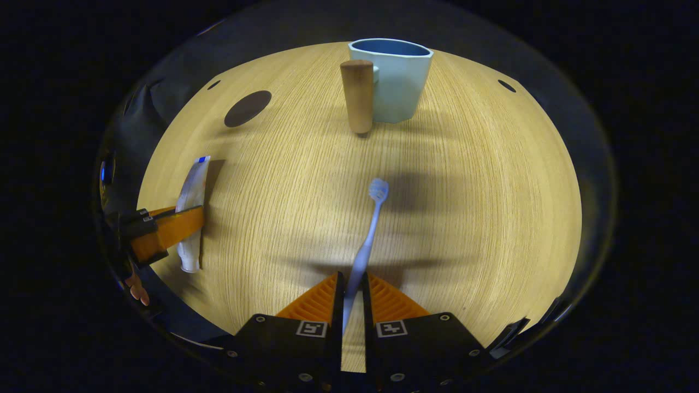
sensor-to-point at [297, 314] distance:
7.6cm.
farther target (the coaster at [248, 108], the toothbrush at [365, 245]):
The coaster.
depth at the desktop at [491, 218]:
14.5cm.
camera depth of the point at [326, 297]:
10.0cm.
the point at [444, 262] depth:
14.0cm.
